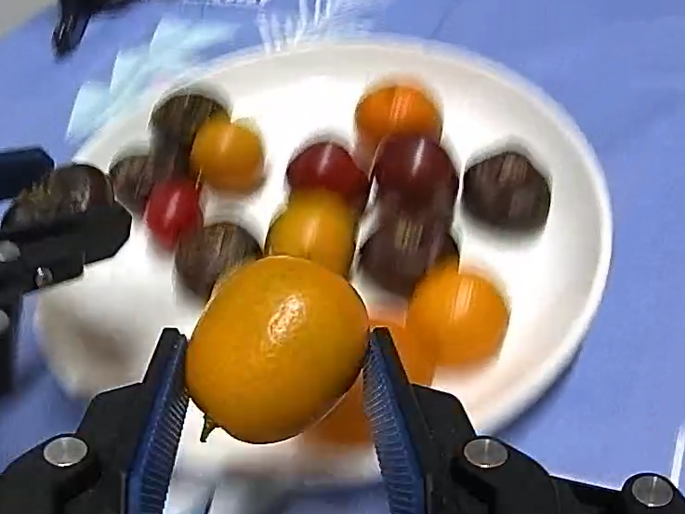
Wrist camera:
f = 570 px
Prompt: Now determine: the white plate or the orange fruit at pixel [276, 345], which is farther from the camera?
Response: The white plate is further.

Prompt: In the real world, how wide is the orange fruit at pixel [276, 345] in inches?
Response: It measures about 1.3 inches.

